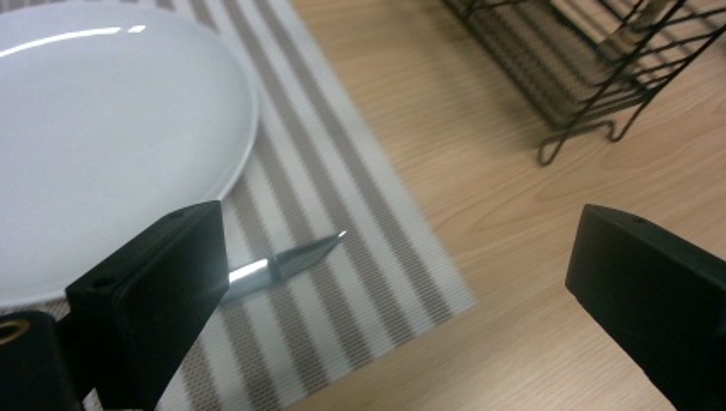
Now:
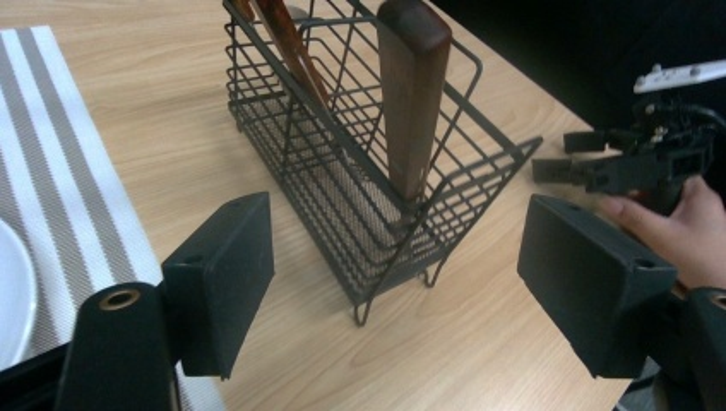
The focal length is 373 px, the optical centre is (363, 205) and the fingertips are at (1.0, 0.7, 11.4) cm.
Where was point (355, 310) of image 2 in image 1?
[539, 151]
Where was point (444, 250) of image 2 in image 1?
[647, 96]
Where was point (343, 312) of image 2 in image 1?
[525, 152]
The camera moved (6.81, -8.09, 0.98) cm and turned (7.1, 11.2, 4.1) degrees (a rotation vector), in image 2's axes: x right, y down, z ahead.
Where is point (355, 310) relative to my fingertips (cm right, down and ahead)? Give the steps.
Match in image 1: (539, 151)
Lens distortion: small
Corrected for the turn = (539, 151) rotated by (-7.1, -11.2, -4.1) degrees = (453, 191)
Shift in y = 191 - 310 = -119 px
Pixels from centre = 191 - 205 = -14 px
Depth = (focal length * move down - pixels from centre * move ahead) / shift = (373 * (-8.09) - (-14) * 0.98) / (-119) = (-3017.57 - (-13.72)) / (-119) = -3003.85 / (-119) = 25.2 cm
Right of the camera = (x - centre x) * depth / focal length = (355 - 363) * 25.2 / 373 = -0.5 cm
Down from the camera = (y - centre y) * depth / focal length = (310 - 205) * 25.2 / 373 = 7.1 cm
From the fingertips = (right, down, depth) - fingertips = (-0.5, 7.1, 25.2) - (1.0, 0.7, 11.4) = (-1.5, 6.4, 13.8) cm
Would the fingertips close on that exact spot? no
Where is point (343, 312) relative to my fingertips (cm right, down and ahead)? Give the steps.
Match in image 1: (525, 152)
Lens distortion: small
Corrected for the turn = (525, 152) rotated by (-7.1, -11.2, -4.1) degrees = (441, 192)
Shift in y = 192 - 312 = -120 px
Pixels from centre = 192 - 205 = -13 px
Depth = (focal length * move down - pixels from centre * move ahead) / shift = (373 * (-8.09) - (-13) * 0.98) / (-120) = (-3017.57 - (-12.74)) / (-120) = -3004.83 / (-120) = 25.0 cm
Right of the camera = (x - centre x) * depth / focal length = (343 - 363) * 25.0 / 373 = -1.3 cm
Down from the camera = (y - centre y) * depth / focal length = (312 - 205) * 25.0 / 373 = 7.2 cm
From the fingertips = (right, down, depth) - fingertips = (-1.3, 7.2, 25.0) - (1.0, 0.7, 11.4) = (-2.3, 6.5, 13.6) cm
Would the fingertips close on that exact spot? no
